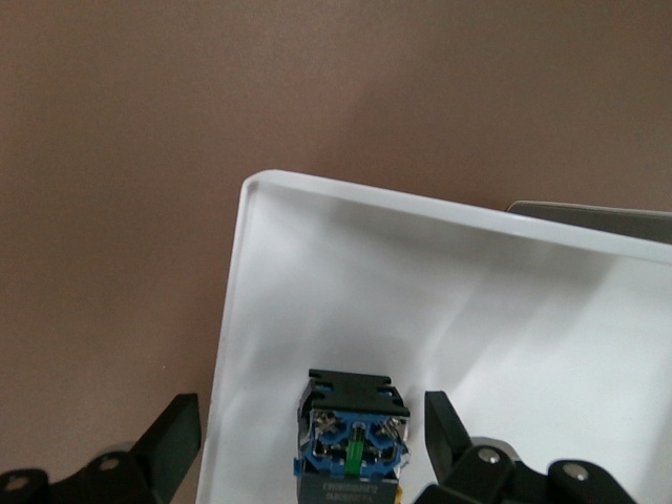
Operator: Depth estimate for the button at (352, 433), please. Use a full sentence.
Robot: Measured from the camera, the button at (352, 433) is 0.133 metres away.
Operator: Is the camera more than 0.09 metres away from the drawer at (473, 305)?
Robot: yes
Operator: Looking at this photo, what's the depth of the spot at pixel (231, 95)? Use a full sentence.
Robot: The estimated depth of the spot at pixel (231, 95) from the camera is 0.270 metres.
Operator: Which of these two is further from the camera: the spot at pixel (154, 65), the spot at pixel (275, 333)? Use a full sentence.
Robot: Ranking the spot at pixel (154, 65) and the spot at pixel (275, 333) by depth, the farther comes out as the spot at pixel (154, 65).
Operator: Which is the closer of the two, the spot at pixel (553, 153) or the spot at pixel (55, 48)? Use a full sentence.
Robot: Of the spot at pixel (553, 153) and the spot at pixel (55, 48), the shallower in depth is the spot at pixel (55, 48).
